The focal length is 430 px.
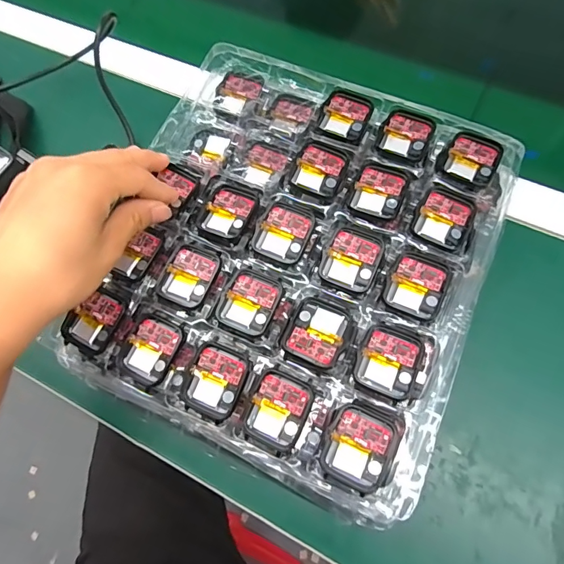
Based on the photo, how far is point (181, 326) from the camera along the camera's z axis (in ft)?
0.959

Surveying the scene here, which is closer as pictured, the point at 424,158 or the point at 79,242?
the point at 79,242

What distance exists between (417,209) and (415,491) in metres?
0.182

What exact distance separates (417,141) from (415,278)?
110 millimetres

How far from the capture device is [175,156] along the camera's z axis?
13.65 inches

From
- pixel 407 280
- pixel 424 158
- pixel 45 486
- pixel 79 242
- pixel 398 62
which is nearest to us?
pixel 79 242

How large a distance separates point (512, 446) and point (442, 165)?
0.206 meters

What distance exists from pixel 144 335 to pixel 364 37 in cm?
105.7

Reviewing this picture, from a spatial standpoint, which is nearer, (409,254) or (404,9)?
(409,254)

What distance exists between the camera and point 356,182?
0.313m

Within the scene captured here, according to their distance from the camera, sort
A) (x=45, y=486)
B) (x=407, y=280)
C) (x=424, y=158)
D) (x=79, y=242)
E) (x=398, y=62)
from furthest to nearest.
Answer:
1. (x=398, y=62)
2. (x=45, y=486)
3. (x=424, y=158)
4. (x=407, y=280)
5. (x=79, y=242)

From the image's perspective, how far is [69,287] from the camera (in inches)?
9.69

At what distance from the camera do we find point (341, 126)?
0.337 meters

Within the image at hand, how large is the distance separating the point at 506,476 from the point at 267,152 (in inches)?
11.60

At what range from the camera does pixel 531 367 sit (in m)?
0.325

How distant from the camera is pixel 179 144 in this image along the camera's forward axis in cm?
35.0

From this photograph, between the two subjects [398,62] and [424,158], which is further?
[398,62]

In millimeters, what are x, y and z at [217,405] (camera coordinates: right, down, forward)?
(-41, 79, 276)

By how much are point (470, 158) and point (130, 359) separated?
0.282m

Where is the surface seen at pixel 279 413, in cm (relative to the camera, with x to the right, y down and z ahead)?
(-0.2, 8.1, 26.5)

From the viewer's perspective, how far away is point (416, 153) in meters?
0.320

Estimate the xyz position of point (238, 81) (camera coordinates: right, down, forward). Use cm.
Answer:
(-3.8, -17.2, 37.0)

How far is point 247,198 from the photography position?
1.053 ft
